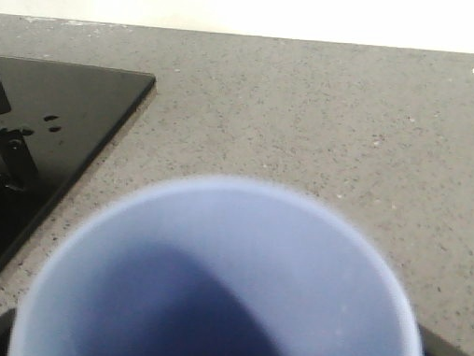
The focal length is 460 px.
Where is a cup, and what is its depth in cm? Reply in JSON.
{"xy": [221, 309], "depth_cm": 13.8}
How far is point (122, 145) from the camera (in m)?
0.329
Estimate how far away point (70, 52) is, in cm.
44.1
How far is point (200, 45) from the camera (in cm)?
43.6
